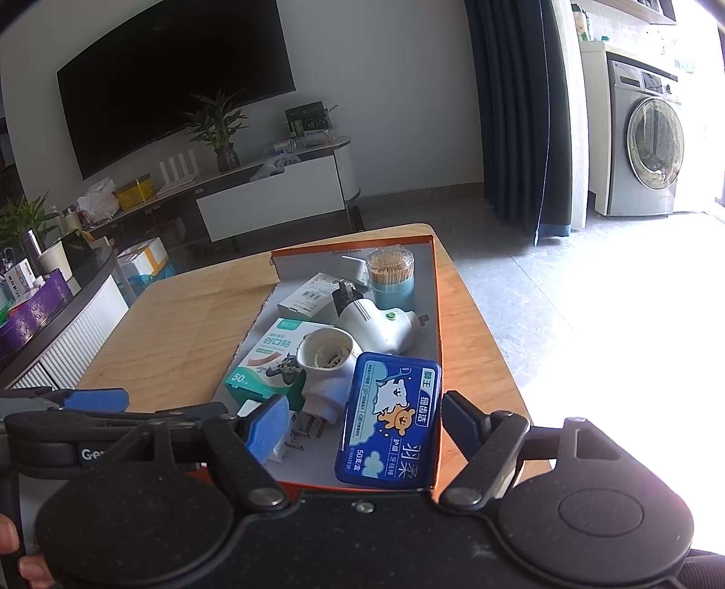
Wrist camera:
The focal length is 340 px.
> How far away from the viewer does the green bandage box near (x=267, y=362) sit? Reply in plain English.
The depth is 296 mm.
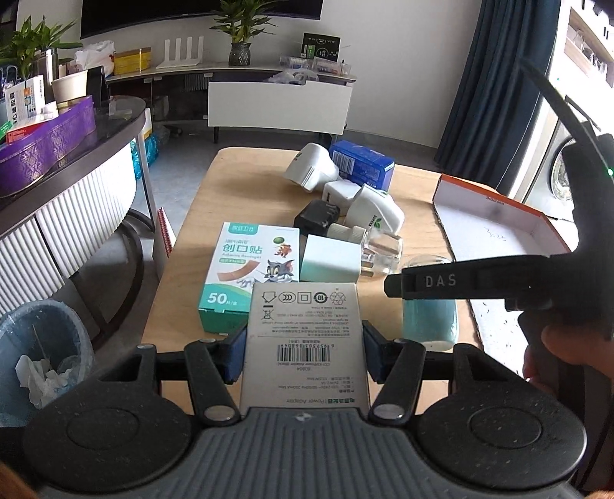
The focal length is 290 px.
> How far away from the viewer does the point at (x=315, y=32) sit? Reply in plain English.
The depth is 1134 mm.
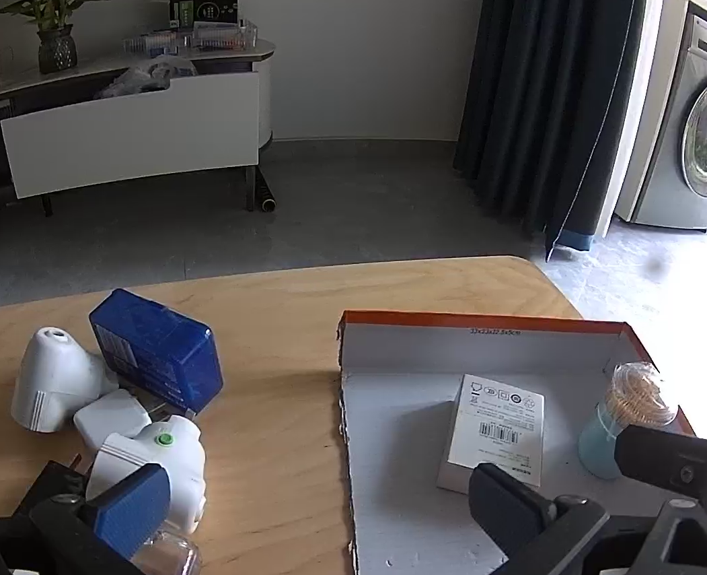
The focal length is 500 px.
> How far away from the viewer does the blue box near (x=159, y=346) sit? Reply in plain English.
The depth is 275 mm.
